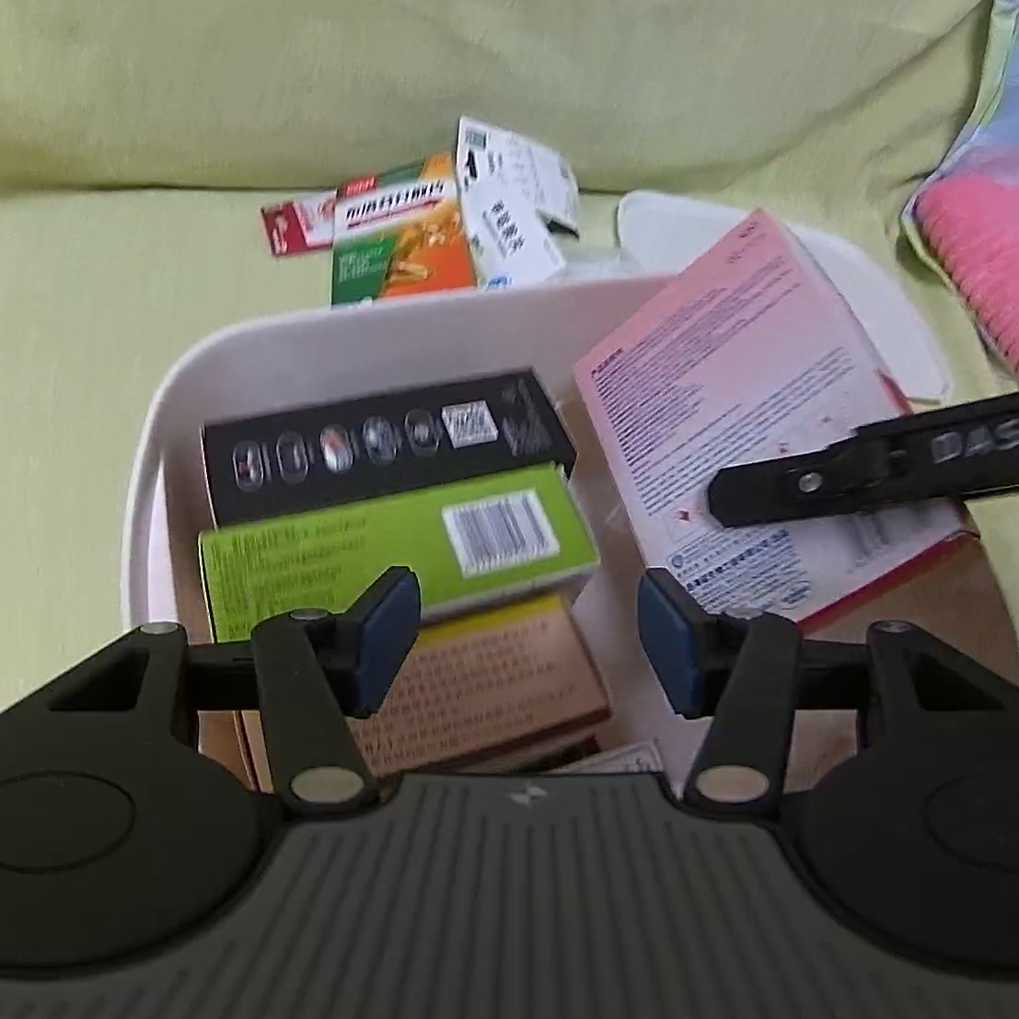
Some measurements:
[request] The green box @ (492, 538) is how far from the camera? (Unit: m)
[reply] The green box @ (492, 538) sits about 0.21 m away.
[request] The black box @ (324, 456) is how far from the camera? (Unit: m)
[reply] The black box @ (324, 456) sits about 0.22 m away.
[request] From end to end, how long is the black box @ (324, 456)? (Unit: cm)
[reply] It's 12 cm long.
